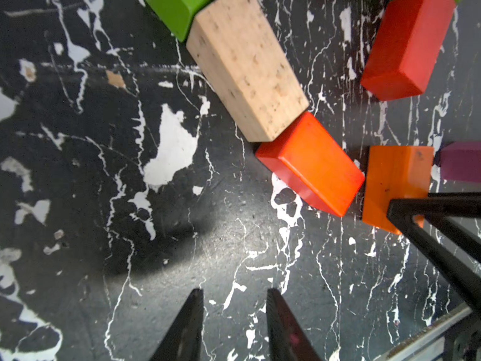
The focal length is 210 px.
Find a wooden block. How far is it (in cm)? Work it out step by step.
Location: (233, 46)
Edge pixels: (214, 89), (280, 46)
Span in the image = √((280 - 214)² + (89 - 46)²) = 79 px
Actual span ≈ 3.7 cm
Distance from the camera = focal length × actual span / span in the image = 210 × 3.7 / 79 = 9.8 cm
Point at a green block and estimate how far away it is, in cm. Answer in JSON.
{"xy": [177, 11], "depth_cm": 8.9}
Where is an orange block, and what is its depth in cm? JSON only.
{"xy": [304, 156], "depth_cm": 11.1}
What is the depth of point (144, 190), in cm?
11.2
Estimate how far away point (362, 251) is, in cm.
18.0
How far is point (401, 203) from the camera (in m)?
0.140
